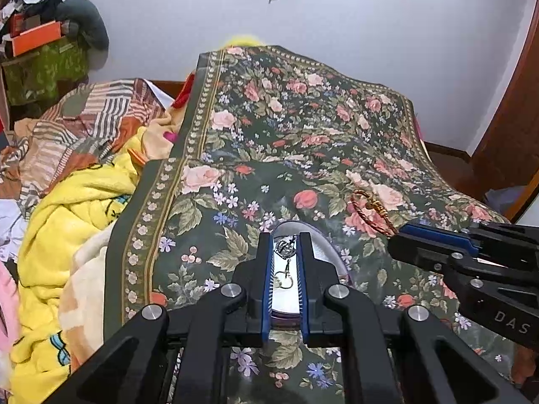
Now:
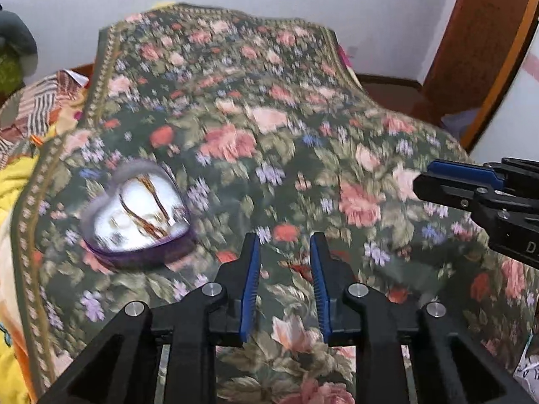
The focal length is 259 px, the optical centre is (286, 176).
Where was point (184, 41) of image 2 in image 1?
[282, 88]
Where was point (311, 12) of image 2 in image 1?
[379, 73]
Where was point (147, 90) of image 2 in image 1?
[251, 132]
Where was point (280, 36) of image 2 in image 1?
[368, 101]
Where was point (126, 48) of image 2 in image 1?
[229, 81]
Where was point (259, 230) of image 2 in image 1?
[388, 297]
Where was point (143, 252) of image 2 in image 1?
hidden
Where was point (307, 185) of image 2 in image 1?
hidden
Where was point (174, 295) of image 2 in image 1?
[326, 351]
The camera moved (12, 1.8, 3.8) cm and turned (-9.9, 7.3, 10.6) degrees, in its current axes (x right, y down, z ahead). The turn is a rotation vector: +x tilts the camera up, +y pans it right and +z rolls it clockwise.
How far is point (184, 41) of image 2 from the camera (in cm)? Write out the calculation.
Same point in image 1: (282, 88)
Lens distortion: too large to triangulate
Depth ~ 57.2 cm
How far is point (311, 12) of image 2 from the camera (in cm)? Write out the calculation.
Same point in image 1: (379, 73)
Lens distortion: too large to triangulate
Depth ~ 137.6 cm
